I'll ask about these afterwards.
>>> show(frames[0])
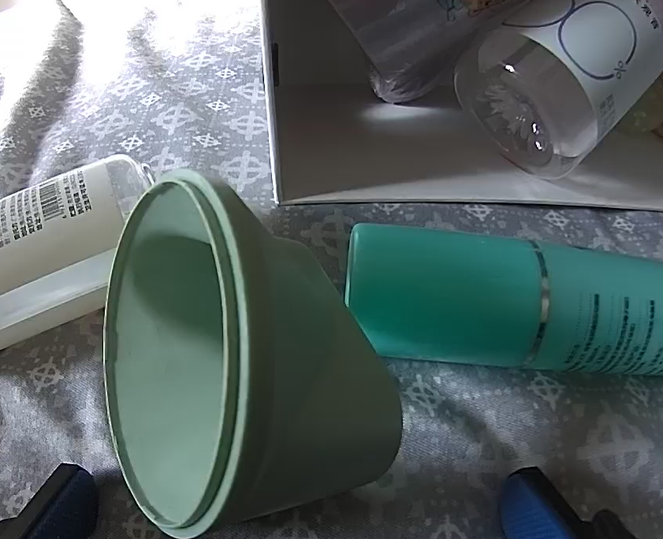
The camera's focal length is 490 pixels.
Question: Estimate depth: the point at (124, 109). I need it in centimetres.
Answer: About 26.0 cm from the camera.

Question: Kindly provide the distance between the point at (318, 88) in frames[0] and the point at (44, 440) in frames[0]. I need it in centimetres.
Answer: That's roughly 19.4 cm.

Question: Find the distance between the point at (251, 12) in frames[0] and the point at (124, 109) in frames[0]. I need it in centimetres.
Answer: The distance is about 17.1 cm.

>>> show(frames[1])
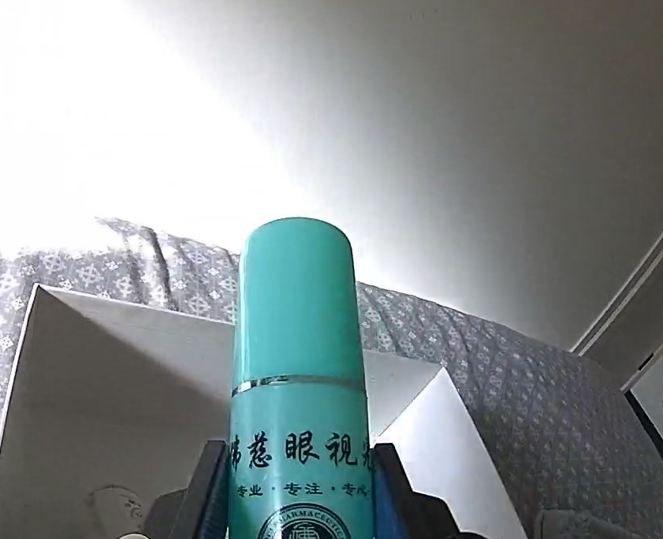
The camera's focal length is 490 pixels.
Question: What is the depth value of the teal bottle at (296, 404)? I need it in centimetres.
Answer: Close to 10.5 cm.

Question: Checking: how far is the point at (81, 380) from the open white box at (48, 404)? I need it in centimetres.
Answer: I get 3.3 cm.

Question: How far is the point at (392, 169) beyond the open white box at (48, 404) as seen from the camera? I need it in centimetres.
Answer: The point at (392, 169) is farther by 83.6 cm.

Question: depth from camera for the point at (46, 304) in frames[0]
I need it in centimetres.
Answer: Approximately 14.7 cm.

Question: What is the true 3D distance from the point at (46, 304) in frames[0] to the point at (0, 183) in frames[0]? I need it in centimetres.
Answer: Looks like 11.5 cm.

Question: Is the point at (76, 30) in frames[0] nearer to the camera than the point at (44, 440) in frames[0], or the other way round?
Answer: The point at (44, 440) in frames[0] is in front.

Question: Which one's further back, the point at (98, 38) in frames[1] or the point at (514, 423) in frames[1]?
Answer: The point at (98, 38) in frames[1] is further away.

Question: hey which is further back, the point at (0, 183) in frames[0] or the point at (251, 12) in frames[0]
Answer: The point at (251, 12) in frames[0] is further.

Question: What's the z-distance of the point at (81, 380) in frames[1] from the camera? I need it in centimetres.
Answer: I'd say 27.8 cm.

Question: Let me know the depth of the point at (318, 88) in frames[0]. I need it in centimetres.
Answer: The point at (318, 88) in frames[0] sits about 23.1 cm away.

